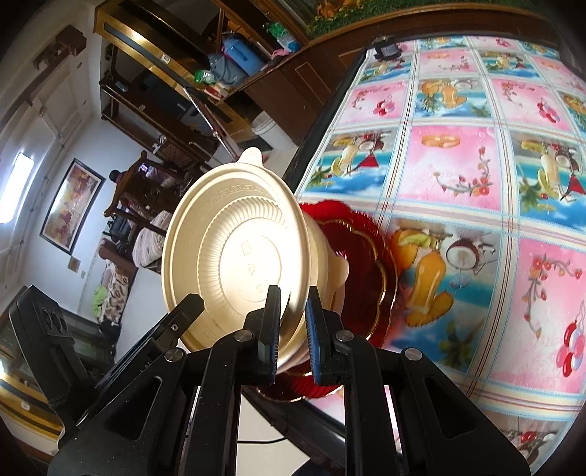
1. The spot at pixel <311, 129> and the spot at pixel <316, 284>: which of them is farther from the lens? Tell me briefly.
Looks like the spot at pixel <311, 129>.
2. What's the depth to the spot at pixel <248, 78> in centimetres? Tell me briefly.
About 134 cm from the camera.
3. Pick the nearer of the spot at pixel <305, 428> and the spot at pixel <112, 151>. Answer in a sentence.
Pretty sure it's the spot at pixel <305, 428>.
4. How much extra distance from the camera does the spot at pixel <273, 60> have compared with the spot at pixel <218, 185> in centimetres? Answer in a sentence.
It's 96 cm farther away.
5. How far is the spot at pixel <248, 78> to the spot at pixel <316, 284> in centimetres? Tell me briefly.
Somewhere around 174 cm.
